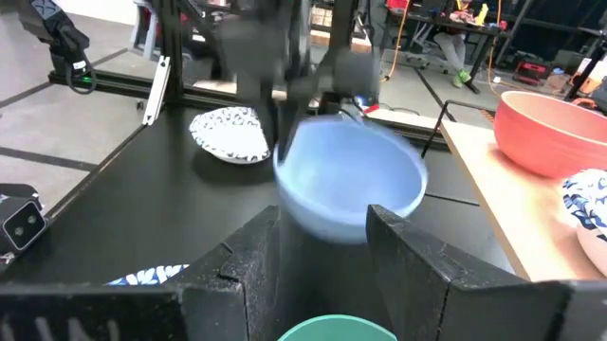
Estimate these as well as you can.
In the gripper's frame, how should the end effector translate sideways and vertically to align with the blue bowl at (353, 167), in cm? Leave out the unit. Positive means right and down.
(5.0, 6.8)
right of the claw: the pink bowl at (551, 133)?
yes
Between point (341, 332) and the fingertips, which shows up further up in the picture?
the fingertips
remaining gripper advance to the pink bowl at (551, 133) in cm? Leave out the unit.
22.5
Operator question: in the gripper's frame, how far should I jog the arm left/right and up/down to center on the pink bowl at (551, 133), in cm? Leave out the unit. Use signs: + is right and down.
(25.8, 2.2)
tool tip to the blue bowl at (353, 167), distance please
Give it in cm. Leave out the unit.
25.7
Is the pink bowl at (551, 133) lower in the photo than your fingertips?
no
